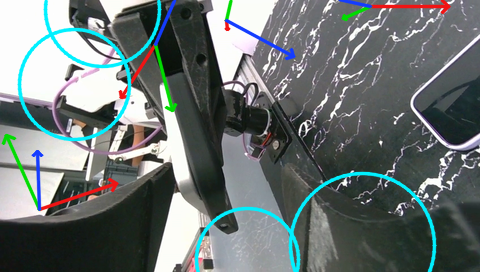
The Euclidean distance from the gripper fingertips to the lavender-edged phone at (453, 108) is 8.9in.
